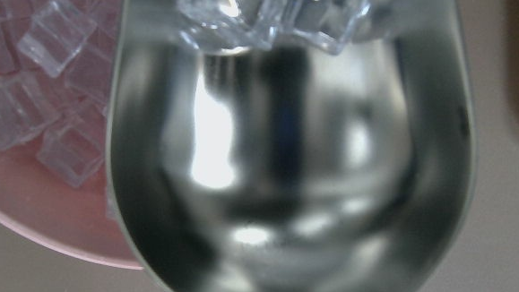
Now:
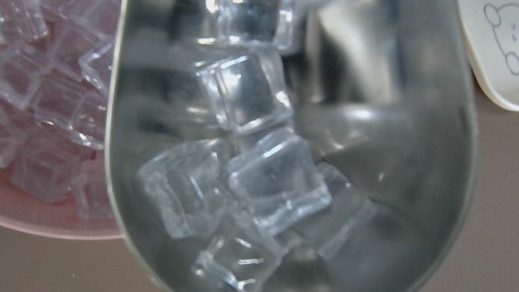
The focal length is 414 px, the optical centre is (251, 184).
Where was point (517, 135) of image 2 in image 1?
out of view
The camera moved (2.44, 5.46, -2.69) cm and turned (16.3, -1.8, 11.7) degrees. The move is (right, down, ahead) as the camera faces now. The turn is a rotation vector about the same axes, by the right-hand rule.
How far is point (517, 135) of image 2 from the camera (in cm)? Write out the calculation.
Match in image 1: out of view, so can't triangulate
Estimated depth ≈ 33.3 cm
